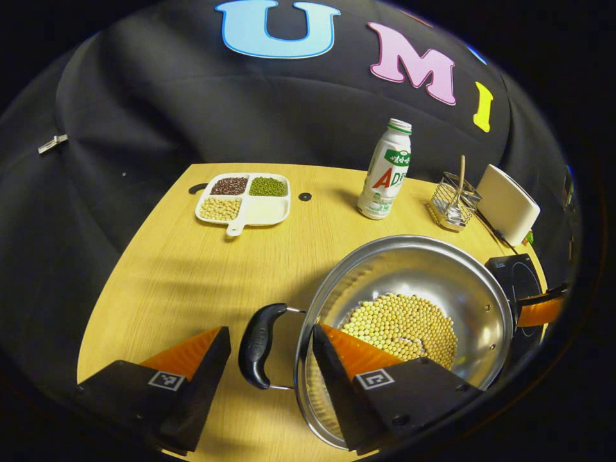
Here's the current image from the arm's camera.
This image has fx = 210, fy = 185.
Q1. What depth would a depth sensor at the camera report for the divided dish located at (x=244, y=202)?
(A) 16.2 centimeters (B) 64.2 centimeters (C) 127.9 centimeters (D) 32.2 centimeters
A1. D

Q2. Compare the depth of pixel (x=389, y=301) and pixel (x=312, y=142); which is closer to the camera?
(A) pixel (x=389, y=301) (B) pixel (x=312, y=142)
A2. A

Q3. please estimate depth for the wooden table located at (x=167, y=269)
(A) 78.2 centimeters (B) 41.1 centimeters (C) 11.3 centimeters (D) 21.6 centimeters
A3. D

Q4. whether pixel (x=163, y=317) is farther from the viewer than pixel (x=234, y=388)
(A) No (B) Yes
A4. B

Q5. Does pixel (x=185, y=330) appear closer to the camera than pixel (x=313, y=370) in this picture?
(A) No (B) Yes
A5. A

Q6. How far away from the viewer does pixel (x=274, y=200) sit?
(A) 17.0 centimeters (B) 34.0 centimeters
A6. B

